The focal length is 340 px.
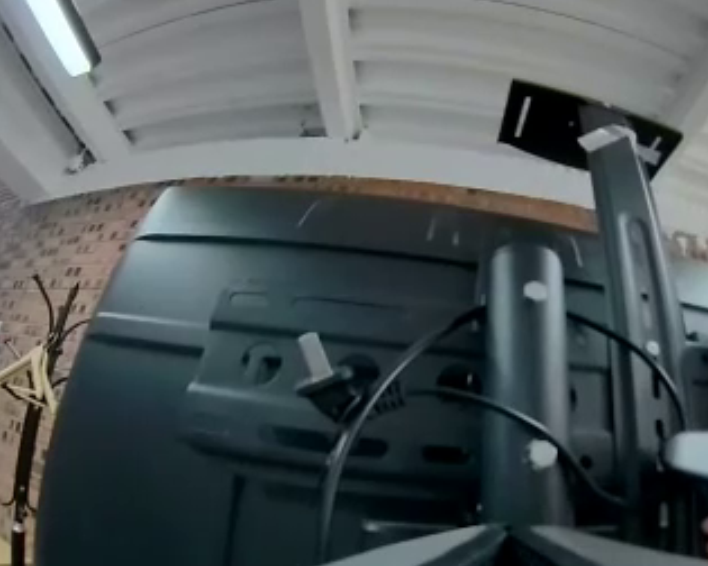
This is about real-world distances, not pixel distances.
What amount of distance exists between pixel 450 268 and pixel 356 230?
11.7 cm

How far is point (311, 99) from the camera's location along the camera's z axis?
163.6cm

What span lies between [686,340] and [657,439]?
100 millimetres

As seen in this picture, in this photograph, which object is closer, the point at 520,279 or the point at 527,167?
the point at 520,279

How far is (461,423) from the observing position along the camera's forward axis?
0.605ft

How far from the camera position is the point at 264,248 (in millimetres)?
401

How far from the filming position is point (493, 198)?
1258 mm

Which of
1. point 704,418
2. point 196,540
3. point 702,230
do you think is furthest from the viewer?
point 702,230

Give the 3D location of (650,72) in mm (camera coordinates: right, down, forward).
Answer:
(1066, -951, 978)

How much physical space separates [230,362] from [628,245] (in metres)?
0.322

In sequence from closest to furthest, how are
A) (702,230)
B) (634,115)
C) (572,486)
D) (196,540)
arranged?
(572,486) → (196,540) → (634,115) → (702,230)

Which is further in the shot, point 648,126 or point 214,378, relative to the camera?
point 648,126

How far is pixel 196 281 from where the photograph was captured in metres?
0.385

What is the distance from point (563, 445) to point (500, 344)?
64 millimetres

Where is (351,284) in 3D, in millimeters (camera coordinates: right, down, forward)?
(-2, 1, 353)

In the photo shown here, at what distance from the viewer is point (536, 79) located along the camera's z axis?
48.27 inches

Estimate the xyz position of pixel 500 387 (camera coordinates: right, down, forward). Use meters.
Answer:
(0.073, 0.053, 0.157)

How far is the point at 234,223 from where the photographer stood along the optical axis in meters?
0.437

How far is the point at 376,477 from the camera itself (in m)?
0.180

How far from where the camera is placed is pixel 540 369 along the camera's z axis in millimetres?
150

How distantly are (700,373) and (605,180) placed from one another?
0.675 feet

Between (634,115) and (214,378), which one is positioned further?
(634,115)

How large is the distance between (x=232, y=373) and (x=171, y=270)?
0.744 ft
